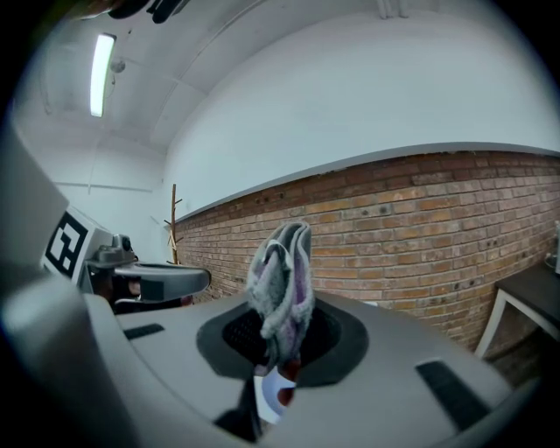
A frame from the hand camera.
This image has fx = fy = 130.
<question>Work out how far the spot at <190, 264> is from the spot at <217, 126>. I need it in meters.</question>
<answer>1.757 meters</answer>
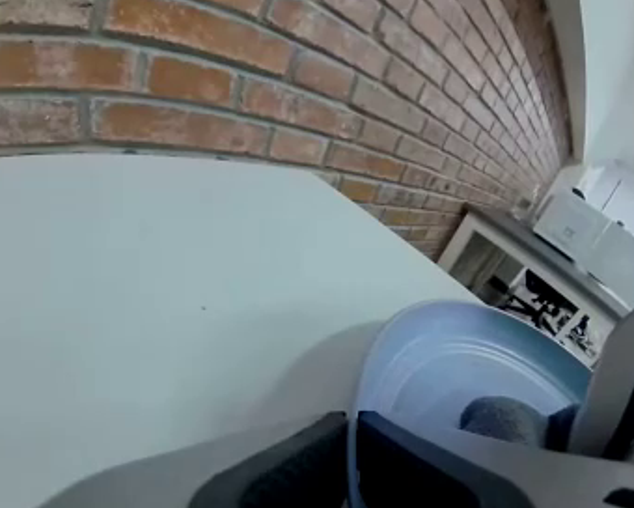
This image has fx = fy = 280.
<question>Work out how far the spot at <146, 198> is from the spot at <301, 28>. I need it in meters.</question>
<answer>0.301 meters</answer>
